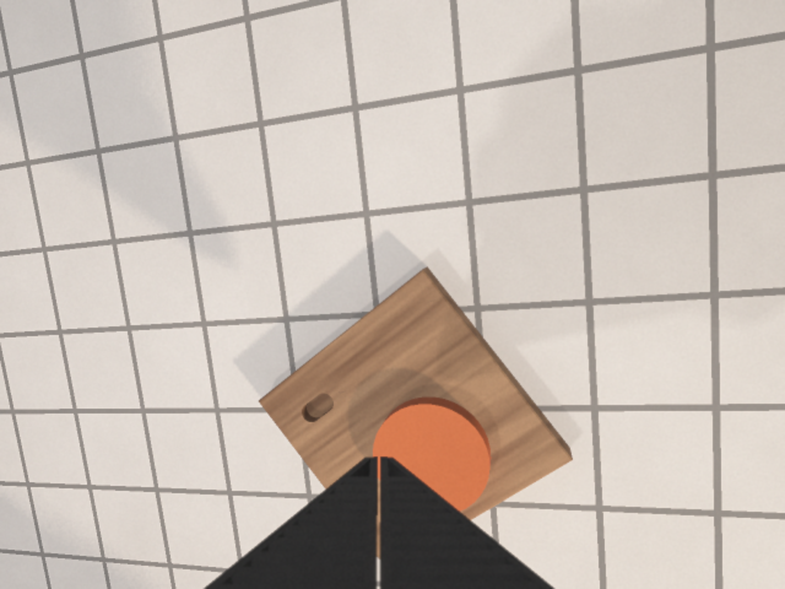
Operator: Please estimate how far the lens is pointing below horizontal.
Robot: 73°.
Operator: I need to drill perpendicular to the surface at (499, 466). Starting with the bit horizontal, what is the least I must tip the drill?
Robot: 90°.
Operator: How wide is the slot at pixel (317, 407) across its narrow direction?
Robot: 0.3 inches.
